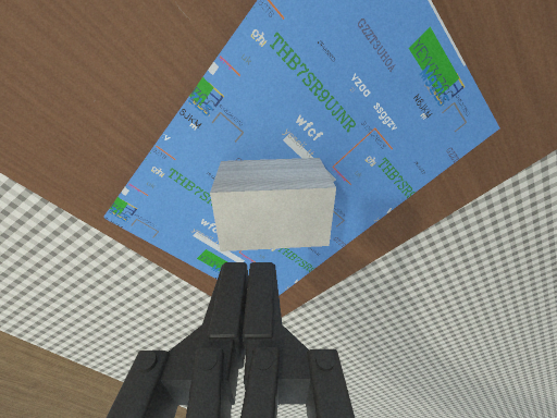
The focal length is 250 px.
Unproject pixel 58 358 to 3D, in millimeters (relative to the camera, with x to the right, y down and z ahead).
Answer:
(-1375, 934, 1581)

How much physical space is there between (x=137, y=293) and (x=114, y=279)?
2.5 centimetres

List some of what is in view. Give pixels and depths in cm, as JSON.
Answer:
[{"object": "book", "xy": [311, 102], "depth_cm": 15.2}, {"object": "block", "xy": [272, 204], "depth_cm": 13.6}]

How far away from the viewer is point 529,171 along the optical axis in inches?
7.97

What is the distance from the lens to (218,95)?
14.6 cm

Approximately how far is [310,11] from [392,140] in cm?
9.0

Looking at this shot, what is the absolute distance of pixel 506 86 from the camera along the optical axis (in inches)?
6.49

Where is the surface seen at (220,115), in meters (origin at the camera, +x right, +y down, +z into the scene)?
(-0.035, -0.056, 0.152)

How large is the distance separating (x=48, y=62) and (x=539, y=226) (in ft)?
1.29

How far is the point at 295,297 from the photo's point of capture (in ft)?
0.86

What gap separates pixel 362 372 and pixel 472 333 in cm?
15.3

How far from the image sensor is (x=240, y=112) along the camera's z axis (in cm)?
15.2

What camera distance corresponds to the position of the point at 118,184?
0.18 meters

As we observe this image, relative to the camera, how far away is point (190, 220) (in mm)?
190

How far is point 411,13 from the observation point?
0.431 feet

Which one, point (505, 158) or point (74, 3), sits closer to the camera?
point (74, 3)

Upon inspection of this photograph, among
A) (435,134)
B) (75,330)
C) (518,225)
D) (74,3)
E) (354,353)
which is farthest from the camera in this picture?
(354,353)

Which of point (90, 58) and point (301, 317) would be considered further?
point (301, 317)
